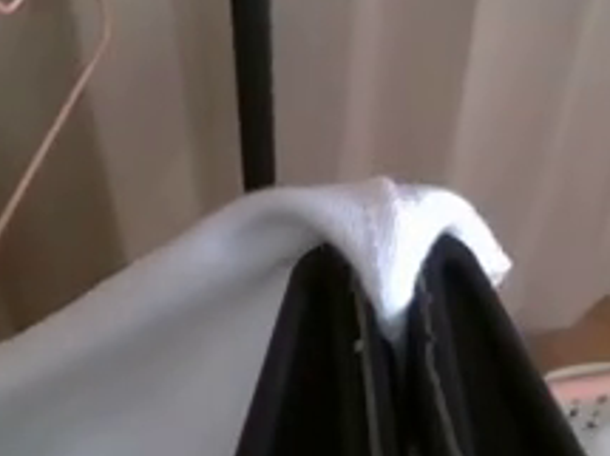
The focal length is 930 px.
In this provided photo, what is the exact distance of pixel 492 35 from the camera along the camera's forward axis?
0.88 m

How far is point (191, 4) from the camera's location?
26.94 inches

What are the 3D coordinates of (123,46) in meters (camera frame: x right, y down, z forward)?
(-0.130, -0.128, 0.671)

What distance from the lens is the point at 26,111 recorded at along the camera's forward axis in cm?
65.8

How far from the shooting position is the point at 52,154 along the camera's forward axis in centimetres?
69.8

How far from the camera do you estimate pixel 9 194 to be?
0.69 metres

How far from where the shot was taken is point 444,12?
825 millimetres

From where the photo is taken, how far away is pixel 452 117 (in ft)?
3.07

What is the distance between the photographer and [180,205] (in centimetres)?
81.7

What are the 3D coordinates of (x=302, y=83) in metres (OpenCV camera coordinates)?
(-0.003, -0.122, 0.797)

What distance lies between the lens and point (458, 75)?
895mm
